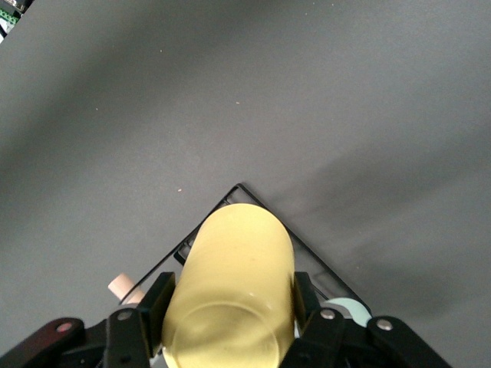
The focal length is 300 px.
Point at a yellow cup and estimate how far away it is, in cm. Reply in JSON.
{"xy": [229, 318], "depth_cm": 12.1}
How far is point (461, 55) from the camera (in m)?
0.293
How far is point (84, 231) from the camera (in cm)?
41.3
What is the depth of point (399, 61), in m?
0.304
